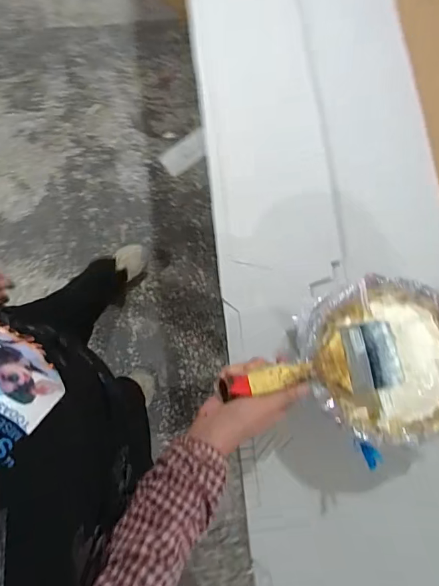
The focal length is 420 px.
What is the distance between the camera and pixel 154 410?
4.355 feet

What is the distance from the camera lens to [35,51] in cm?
151.0

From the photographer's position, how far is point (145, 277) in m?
1.384

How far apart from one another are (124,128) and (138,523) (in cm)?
136.4

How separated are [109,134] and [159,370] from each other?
85.4cm

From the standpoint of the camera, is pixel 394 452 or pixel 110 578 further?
pixel 394 452

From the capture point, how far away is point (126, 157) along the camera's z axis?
1454 millimetres

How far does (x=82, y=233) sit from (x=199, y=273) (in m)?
0.424

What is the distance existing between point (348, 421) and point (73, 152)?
1347 mm

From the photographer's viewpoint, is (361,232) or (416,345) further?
(361,232)

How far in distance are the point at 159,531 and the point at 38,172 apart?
4.440ft

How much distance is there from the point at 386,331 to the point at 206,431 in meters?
0.232

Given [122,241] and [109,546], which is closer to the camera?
[109,546]

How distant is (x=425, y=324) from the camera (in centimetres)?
53.3

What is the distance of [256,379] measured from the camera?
45.5 cm

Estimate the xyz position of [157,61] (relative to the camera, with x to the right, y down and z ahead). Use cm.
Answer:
(-23.3, -87.5, 150.5)

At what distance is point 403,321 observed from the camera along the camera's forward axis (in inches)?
21.11

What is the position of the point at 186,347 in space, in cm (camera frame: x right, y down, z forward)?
(-10.8, 17.2, 138.0)

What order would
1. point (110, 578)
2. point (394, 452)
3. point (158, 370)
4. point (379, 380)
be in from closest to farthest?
point (110, 578) → point (379, 380) → point (394, 452) → point (158, 370)

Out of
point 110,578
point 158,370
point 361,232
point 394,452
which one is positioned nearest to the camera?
point 110,578

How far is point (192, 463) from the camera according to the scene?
0.423 metres

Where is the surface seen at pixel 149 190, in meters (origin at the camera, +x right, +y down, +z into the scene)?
(-0.245, -0.364, 1.440)

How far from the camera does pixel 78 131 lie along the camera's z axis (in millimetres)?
1465
